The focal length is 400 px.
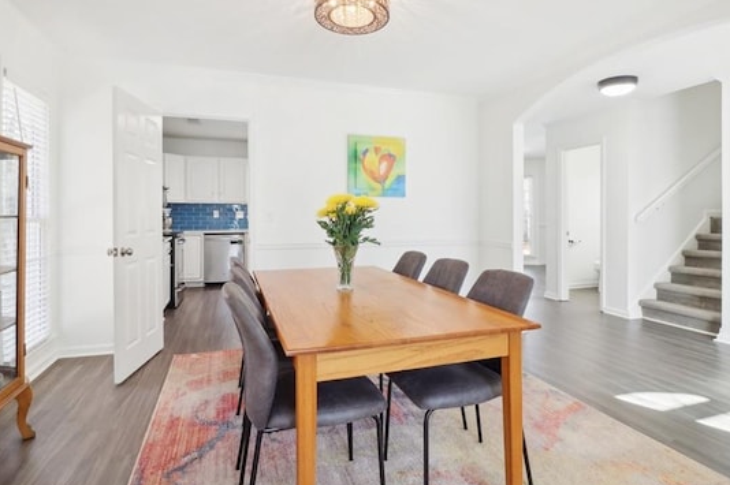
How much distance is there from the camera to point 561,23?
2.73 m

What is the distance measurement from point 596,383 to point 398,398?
141 centimetres

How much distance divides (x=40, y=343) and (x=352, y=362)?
115 inches

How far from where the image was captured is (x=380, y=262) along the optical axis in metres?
4.47

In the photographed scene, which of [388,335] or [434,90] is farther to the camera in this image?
[434,90]

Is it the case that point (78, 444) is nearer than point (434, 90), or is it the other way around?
point (78, 444)

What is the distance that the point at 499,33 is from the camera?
2887 millimetres

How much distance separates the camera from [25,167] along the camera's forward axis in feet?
6.82

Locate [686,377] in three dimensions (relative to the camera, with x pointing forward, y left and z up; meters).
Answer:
(2.87, -2.30, -0.96)

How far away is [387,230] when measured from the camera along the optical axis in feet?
14.6

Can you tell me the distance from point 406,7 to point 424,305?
1.90 metres

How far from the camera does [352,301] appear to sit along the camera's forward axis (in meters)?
2.02

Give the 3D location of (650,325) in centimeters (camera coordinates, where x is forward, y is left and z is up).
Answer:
(426, -303, -88)

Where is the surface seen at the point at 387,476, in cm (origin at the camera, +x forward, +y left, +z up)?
(184, -10, -104)

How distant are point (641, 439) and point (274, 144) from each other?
143 inches

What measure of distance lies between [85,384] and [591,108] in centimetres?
570

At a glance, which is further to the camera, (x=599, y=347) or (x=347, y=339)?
(x=599, y=347)

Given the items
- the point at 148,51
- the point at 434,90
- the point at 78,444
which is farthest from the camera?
the point at 434,90

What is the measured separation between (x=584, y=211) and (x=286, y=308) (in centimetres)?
636

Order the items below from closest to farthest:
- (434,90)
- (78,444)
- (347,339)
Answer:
(347,339) < (78,444) < (434,90)

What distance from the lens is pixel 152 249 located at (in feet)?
11.1

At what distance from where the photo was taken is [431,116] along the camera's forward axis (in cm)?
453

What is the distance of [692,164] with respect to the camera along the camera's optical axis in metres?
4.81
